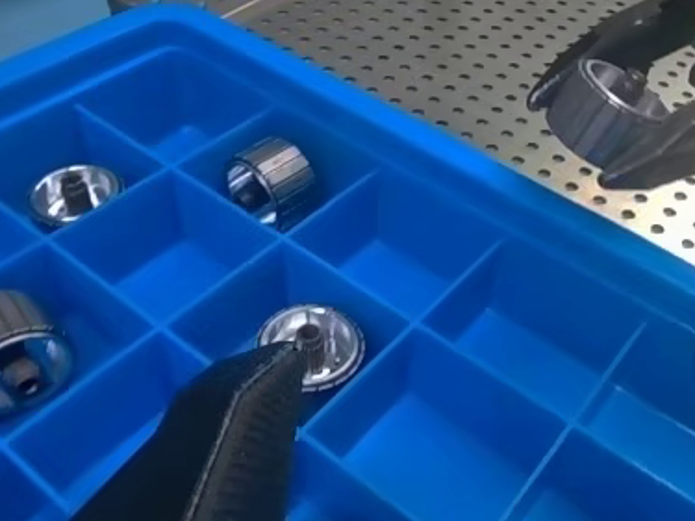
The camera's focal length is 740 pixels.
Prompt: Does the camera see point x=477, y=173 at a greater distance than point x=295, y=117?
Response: No

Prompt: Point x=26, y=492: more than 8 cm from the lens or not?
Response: Yes

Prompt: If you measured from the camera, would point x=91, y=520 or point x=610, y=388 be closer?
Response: point x=91, y=520

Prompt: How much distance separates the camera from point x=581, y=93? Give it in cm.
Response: 23.2

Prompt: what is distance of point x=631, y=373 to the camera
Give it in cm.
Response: 23.8

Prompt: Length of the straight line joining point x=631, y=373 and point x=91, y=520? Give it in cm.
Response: 20.9

